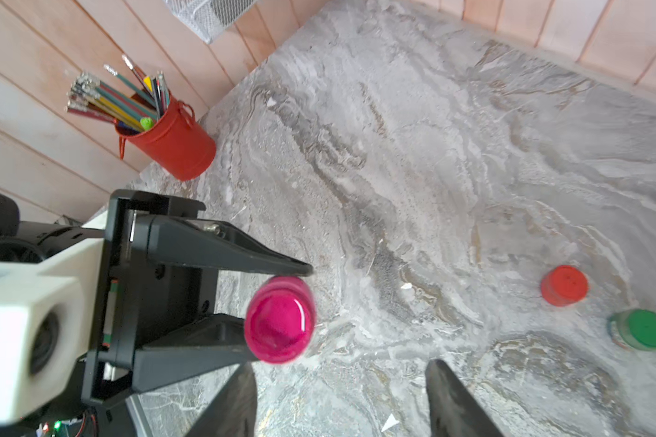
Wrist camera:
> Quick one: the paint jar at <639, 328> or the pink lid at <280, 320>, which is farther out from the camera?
the paint jar
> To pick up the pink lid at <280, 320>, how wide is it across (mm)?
32 millimeters
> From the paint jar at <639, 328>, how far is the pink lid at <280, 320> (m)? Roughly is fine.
0.32 meters
